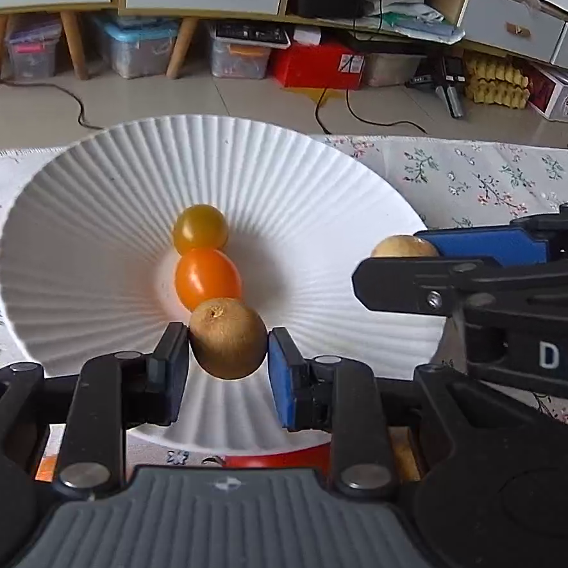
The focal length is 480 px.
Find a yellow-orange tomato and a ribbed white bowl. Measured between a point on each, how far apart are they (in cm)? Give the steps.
Yellow-orange tomato: at (203, 275), depth ≈ 20.6 cm
Ribbed white bowl: at (86, 261), depth ≈ 21.4 cm
Offset across the image ≈ 5.5 cm
Depth offset = 21.4 - 20.6 = 0.8 cm
Straight-line distance = sqrt(offset across the image^2 + depth offset^2) = sqrt(5.5^2 + 0.8^2) = 5.6 cm
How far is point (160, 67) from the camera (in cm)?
111.2
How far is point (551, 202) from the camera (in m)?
0.36
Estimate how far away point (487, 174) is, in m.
0.37
